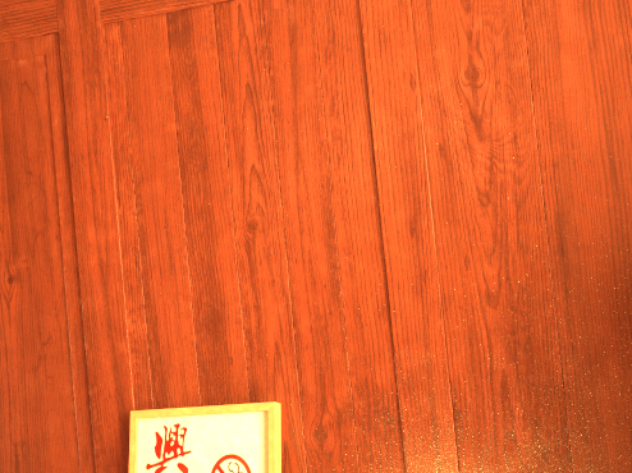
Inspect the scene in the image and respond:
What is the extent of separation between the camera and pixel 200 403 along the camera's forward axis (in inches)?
111

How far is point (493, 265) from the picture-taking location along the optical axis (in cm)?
265

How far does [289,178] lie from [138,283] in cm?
48

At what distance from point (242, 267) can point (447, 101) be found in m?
0.64

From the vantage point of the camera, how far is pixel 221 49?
9.34ft

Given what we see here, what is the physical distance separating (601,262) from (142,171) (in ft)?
3.79

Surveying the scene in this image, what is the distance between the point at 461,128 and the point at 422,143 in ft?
0.32

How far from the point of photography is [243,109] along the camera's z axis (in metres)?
2.83

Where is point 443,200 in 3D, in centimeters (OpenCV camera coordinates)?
(30, -9, 268)

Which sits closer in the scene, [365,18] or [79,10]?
[365,18]

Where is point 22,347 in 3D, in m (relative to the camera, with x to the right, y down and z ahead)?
(-0.78, 0.29, 2.97)

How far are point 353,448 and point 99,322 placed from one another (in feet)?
2.41

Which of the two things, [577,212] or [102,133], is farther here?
[102,133]

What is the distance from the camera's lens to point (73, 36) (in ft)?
9.68

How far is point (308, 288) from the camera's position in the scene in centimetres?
276

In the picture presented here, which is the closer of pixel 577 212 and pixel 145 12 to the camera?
pixel 577 212

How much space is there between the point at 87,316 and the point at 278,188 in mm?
607

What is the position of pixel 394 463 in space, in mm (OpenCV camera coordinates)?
(186, 540, 2690)

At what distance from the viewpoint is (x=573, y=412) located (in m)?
2.59

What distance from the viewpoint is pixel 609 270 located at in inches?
101

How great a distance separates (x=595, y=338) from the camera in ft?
8.46
